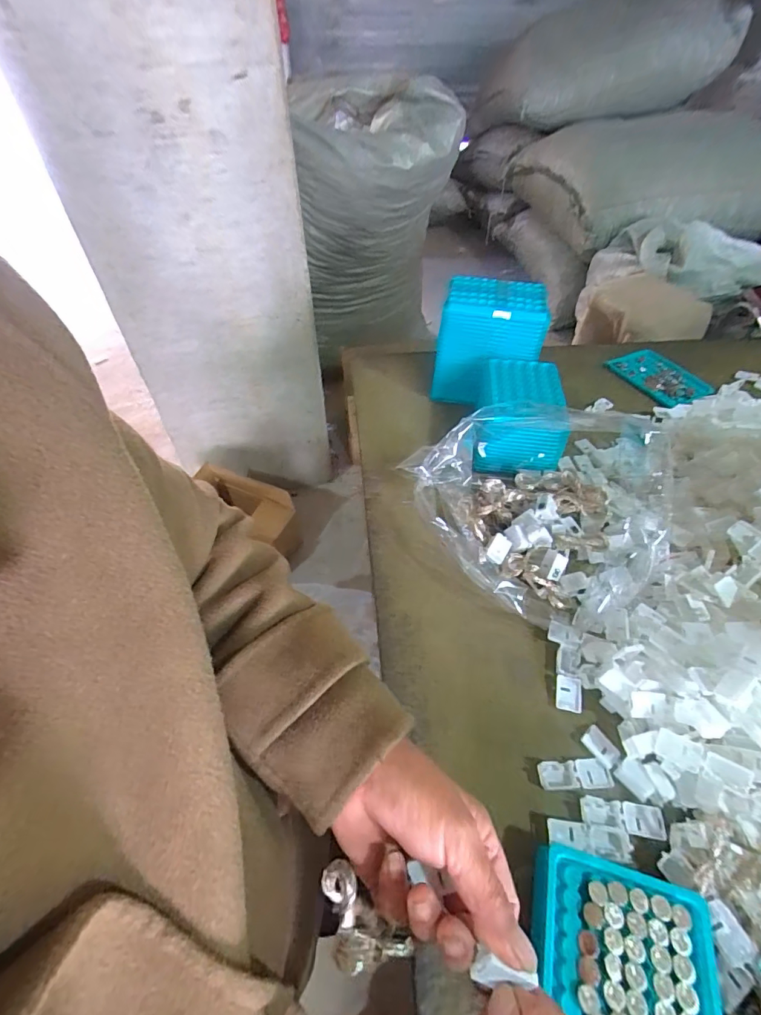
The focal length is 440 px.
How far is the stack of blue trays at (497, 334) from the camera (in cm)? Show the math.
Endpoints: (471, 276), (471, 405)
True size ≈ 17.2 cm
Size in pixels = 405 − 276 = 129 px
Depth = focal length × true size ÷ size in pixels = 440 × 17.2 ÷ 129 = 58.7 cm
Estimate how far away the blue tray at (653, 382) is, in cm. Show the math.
Endpoints: (605, 362), (714, 391)
True size ≈ 17.0 cm
Size in pixels = √((714 − 605)² + (391 − 362)²) = 113 px
Depth = focal length × true size ÷ size in pixels = 440 × 17.0 ÷ 113 = 66.2 cm
